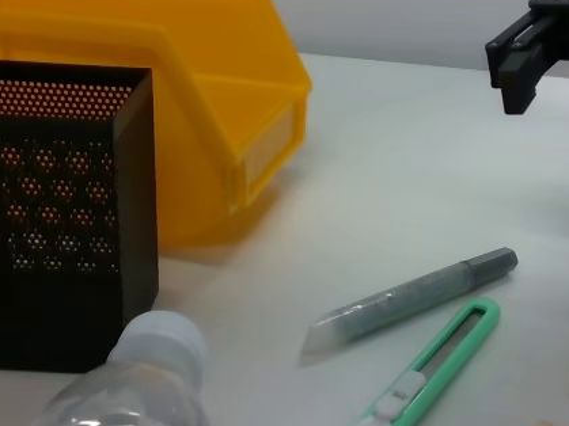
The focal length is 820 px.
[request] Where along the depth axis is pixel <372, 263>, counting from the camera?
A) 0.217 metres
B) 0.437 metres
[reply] B)
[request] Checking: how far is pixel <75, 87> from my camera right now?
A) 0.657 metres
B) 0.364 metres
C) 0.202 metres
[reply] B)
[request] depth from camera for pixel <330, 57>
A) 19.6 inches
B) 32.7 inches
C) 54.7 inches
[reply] B)
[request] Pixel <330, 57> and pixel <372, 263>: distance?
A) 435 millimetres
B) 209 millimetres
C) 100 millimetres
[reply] A)
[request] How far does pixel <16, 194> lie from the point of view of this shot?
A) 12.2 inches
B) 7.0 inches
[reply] A)
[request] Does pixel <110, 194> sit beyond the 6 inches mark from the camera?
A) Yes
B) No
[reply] A)
